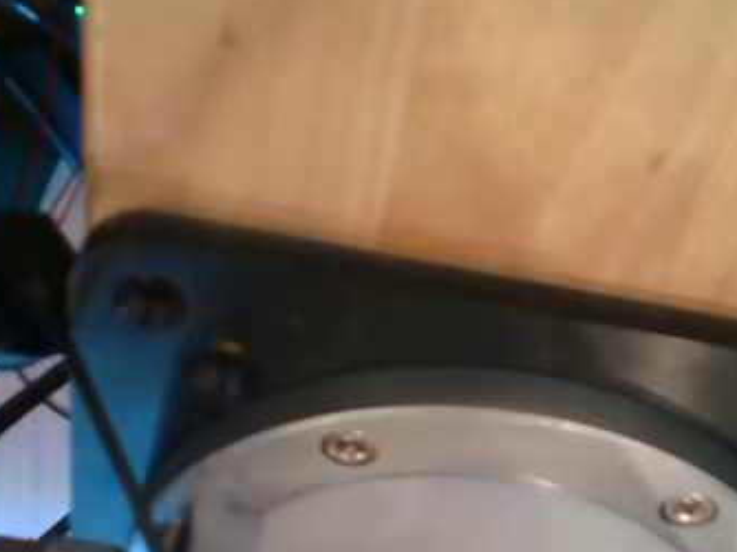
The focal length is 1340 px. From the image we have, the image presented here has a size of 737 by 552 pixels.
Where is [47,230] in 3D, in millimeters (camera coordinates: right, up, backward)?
(-50, 7, -208)

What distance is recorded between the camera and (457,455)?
20.4 centimetres

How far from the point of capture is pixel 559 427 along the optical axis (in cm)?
19.8

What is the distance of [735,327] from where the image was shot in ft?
0.636

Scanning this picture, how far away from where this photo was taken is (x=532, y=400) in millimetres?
197

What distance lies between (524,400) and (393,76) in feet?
0.175

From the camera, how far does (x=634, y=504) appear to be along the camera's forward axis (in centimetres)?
20.8

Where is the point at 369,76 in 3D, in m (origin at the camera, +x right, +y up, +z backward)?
(0.000, 0.025, -0.173)

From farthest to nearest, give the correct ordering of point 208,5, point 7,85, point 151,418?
point 7,85 → point 151,418 → point 208,5

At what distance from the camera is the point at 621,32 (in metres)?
0.165

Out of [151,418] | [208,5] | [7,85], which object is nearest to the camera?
[208,5]

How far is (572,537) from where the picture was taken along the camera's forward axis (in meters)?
0.199

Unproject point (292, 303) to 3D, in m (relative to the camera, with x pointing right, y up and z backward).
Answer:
(-0.011, -0.004, -0.195)

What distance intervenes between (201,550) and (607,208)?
83mm

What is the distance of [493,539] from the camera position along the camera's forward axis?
0.641 feet

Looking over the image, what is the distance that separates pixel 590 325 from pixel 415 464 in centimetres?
3.6

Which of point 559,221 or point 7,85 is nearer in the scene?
point 559,221

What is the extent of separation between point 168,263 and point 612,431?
69mm

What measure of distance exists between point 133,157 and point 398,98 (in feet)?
0.128

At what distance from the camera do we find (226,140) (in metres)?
0.183

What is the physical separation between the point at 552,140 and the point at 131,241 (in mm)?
61

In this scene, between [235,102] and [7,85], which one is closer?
[235,102]
